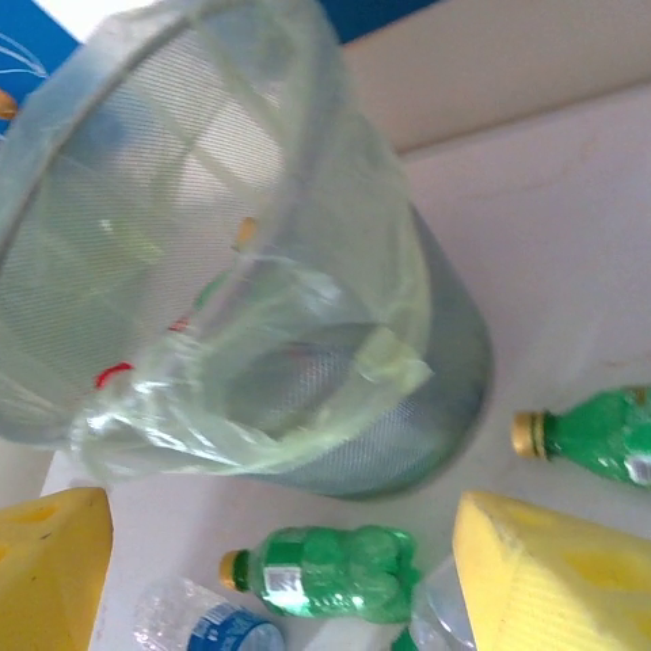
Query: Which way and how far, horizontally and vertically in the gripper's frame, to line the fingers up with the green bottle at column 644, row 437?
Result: 19 cm to the right, 11 cm down
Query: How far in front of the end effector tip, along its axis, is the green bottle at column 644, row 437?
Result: about 16 cm
